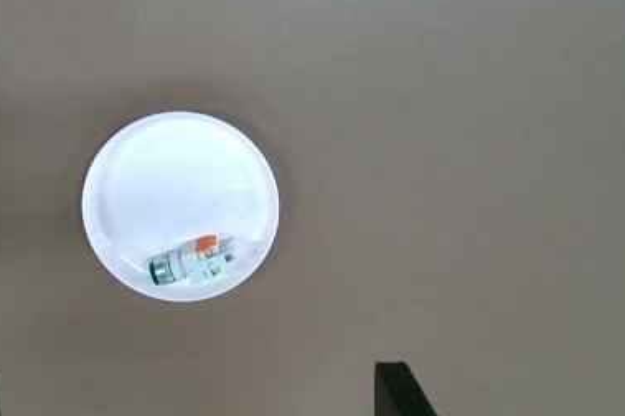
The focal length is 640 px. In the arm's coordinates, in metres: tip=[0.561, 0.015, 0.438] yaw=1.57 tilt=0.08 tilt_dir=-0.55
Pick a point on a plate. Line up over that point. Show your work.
Plate: pixel (180, 177)
Where the gripper would land: (232, 121)
Gap right in the picture ≈ -0.049 m
Gap up in the picture ≈ -0.052 m
Picture right, in the arm's axes = (cos(yaw), sin(yaw)) = (cos(1.57), sin(1.57)) = (0.001, 1.000)
Picture up, in the arm's axes = (-sin(yaw), cos(yaw)) = (-1.000, 0.001)
Move = gap right × picture right + gap up × picture up = -0.049 × (0.001, 1.000) + (-0.052) × (-1.000, 0.001) = (0.052, -0.049) m
Goal = tip + move = (0.561, 0.015) + (0.052, -0.049) = (0.613, -0.034) m
Length of the move = √(0.052² + (-0.049)²) = 0.071 m
Already lined up (within 0.02 m)? 0.071 ≥ 0.02, so no
